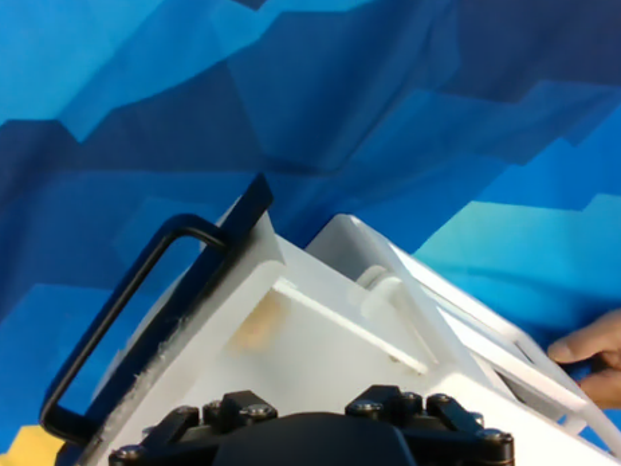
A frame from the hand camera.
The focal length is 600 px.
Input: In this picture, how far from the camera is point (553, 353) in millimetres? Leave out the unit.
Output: 552
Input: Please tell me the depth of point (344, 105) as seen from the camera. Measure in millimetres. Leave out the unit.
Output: 435
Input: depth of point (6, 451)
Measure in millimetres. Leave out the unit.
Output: 499
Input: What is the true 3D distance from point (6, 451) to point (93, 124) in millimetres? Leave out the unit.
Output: 289
